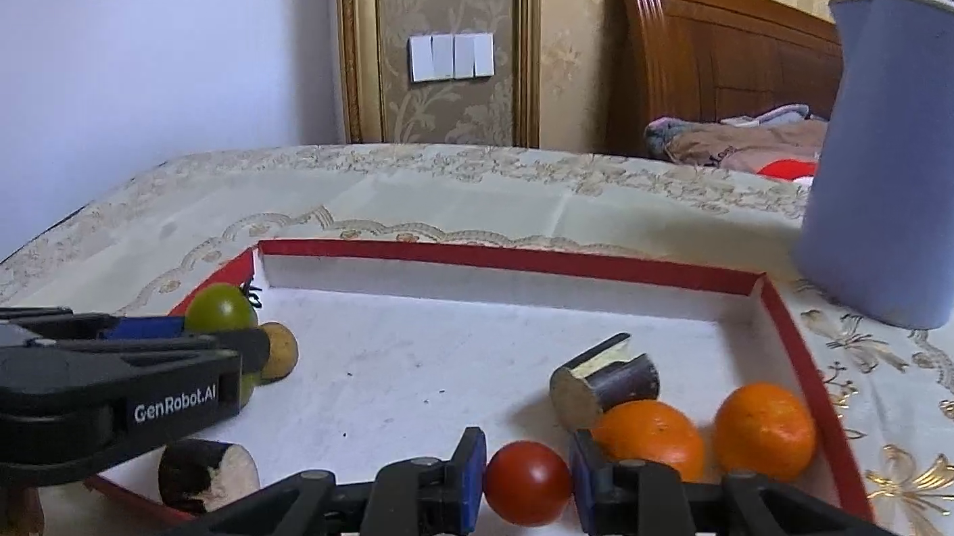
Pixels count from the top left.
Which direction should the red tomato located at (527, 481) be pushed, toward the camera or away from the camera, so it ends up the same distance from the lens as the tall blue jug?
Away from the camera
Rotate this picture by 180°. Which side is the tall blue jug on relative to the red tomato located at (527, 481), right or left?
Left
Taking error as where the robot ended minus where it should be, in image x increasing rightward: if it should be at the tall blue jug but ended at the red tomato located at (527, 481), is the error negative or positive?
Negative
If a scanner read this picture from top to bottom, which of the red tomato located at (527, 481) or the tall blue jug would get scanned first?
The tall blue jug
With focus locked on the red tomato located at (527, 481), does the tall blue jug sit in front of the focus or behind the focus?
Behind the focus
